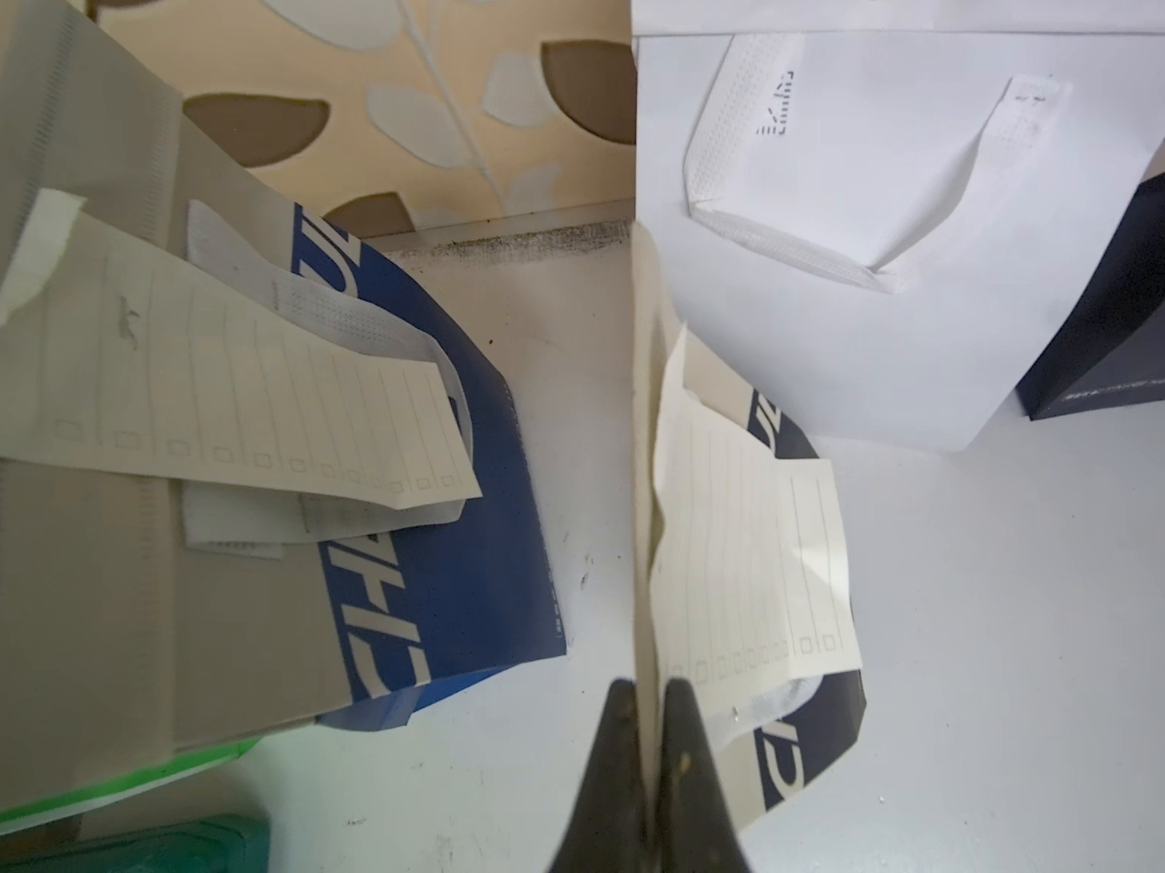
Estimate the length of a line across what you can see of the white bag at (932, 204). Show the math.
Physical size: about 23.2 cm
Edges: (929, 447), (935, 29)
Apparent size = sqrt((935 - 929)^2 + (447 - 29)^2) = 418 px
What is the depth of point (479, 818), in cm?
29.4
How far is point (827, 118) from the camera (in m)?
0.22
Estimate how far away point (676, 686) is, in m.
0.09
